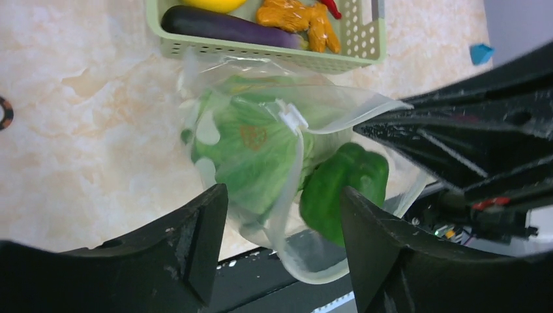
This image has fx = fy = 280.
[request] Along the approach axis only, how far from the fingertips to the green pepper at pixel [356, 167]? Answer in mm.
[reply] around 54 mm
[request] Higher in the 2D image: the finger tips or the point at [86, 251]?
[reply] the finger tips
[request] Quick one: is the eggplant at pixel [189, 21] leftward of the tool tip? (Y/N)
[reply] Y
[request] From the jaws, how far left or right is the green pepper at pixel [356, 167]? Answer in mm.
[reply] right 59 mm
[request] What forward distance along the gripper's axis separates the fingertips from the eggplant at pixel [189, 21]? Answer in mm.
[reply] around 235 mm
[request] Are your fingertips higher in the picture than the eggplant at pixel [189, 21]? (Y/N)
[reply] N
